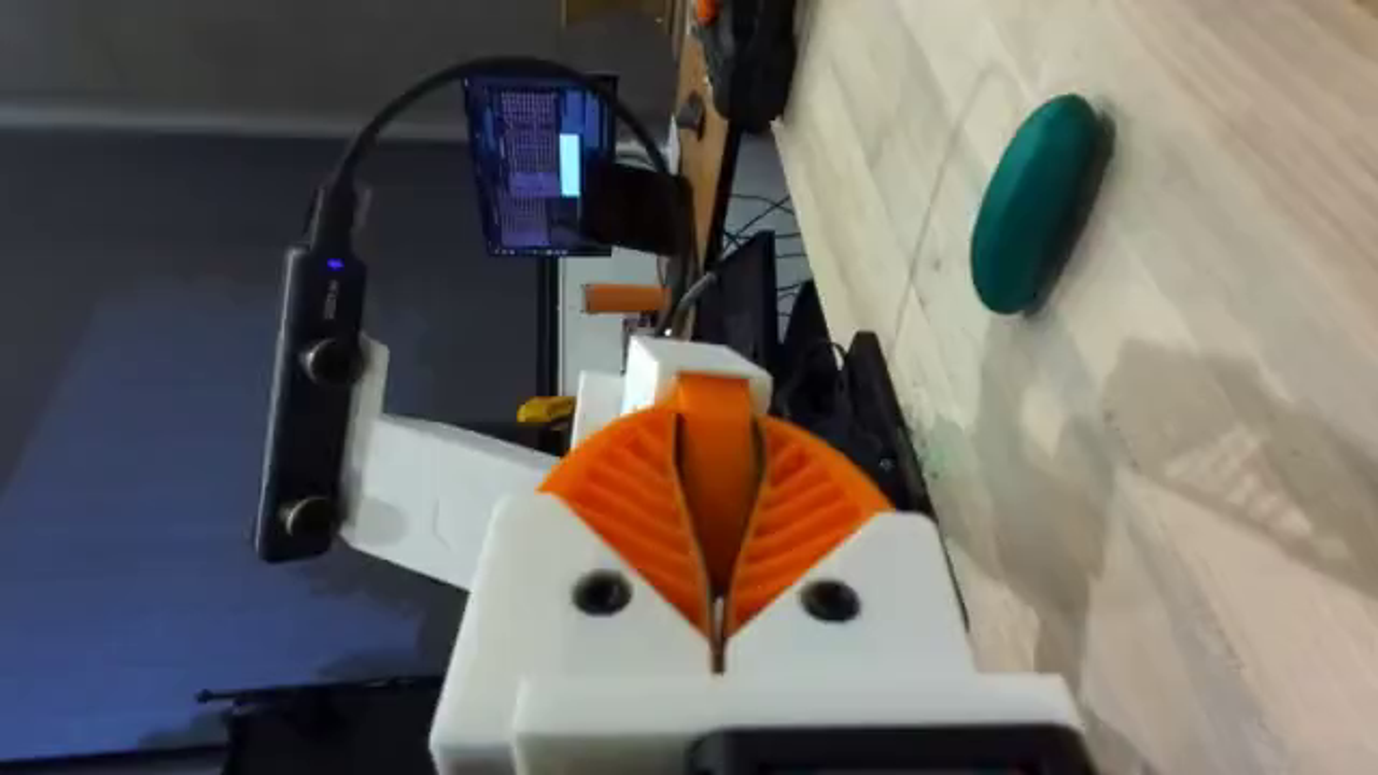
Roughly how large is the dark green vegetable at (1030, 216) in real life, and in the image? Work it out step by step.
Physical size ~ 8.7 cm
Opposite edges: (987, 309), (1085, 100)
Apparent size = sqrt((1085 - 987)**2 + (309 - 100)**2) = 231 px
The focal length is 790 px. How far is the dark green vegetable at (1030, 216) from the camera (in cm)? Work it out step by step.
Depth = focal length * physical size / apparent size = 790 * 8.7 / 231 = 29.8 cm
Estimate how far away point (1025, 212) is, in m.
0.301
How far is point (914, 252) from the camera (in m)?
0.449
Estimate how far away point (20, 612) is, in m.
1.665
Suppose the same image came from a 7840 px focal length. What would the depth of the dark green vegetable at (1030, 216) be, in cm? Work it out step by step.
Depth = focal length * physical size / apparent size = 7840 * 8.7 / 231 = 295.3 cm
